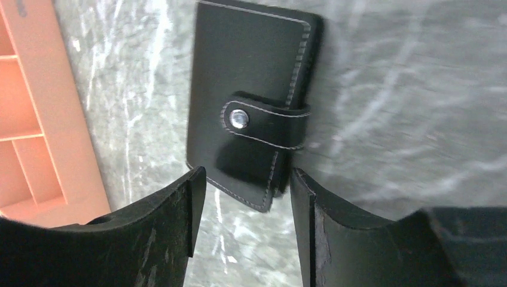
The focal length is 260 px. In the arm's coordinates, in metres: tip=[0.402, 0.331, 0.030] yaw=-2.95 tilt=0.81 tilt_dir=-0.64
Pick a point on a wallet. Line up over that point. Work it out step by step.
Wallet: pixel (257, 41)
Going straight down, the gripper lands at: (248, 174)
Gap right in the image ≈ 0.010 m
Gap up in the image ≈ 0.071 m
Image right, in the arm's axes = (cos(yaw), sin(yaw)) = (cos(-2.95), sin(-2.95)) = (-0.982, -0.190)
Image up, in the arm's axes = (-sin(yaw), cos(yaw)) = (0.190, -0.982)
Move = gap right × image right + gap up × image up = 0.010 × (-0.982, -0.190) + 0.071 × (0.190, -0.982) = (0.004, -0.072) m
Goal = tip + move = (0.402, 0.331) + (0.004, -0.072) = (0.406, 0.259) m
Length of the move = √(0.004² + (-0.072)²) = 0.072 m
Lined up to begin with (within 0.02 m)? 0.072 ≥ 0.02, so no
